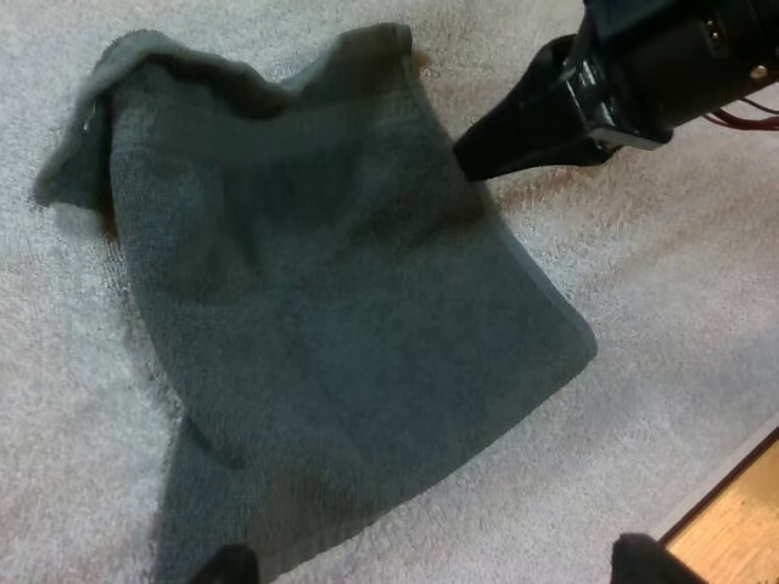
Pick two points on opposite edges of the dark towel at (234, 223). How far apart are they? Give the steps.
True span ≈ 27.2 cm
Endpoints: (123, 38), (402, 501)
Apparent span = √((402 − 123)² + (501 − 38)²) = 541 px
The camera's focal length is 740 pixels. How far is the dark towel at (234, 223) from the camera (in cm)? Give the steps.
Depth = focal length × true span ÷ apparent span = 740 × 27.2 ÷ 541 = 37.2 cm
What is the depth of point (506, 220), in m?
0.45
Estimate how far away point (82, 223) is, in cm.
36.9
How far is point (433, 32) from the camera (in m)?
0.48
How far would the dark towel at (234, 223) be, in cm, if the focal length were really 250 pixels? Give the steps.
Depth = focal length × true span ÷ apparent span = 250 × 27.2 ÷ 541 = 12.6 cm
